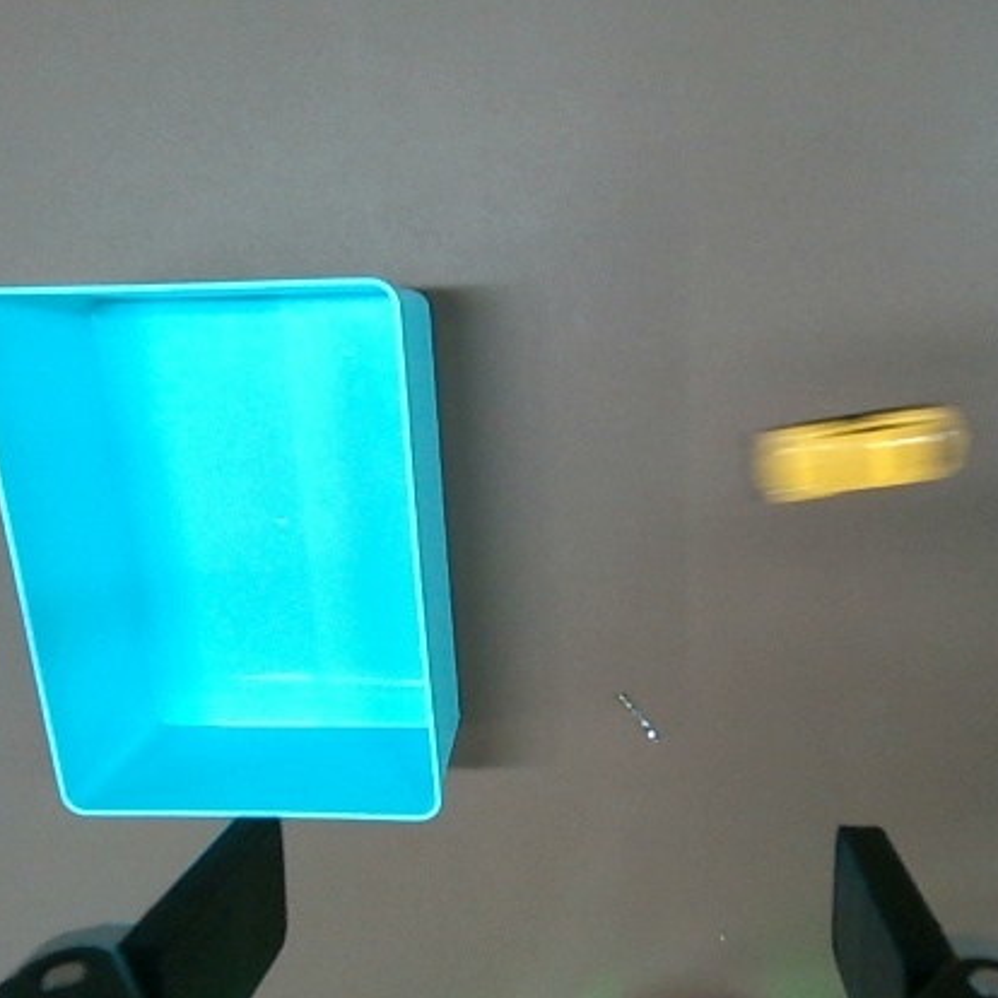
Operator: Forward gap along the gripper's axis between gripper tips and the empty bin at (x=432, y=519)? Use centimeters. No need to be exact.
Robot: 38 centimeters or so.
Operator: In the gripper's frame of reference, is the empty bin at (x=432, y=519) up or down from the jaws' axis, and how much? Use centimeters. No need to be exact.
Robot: The gripper should go 3 centimeters up.
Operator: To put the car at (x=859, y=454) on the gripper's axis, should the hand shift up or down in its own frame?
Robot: Move the gripper up.
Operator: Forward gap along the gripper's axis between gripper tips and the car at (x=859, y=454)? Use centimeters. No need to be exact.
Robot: 39 centimeters or so.
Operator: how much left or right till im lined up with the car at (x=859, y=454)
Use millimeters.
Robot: 151 millimeters to the right or so.
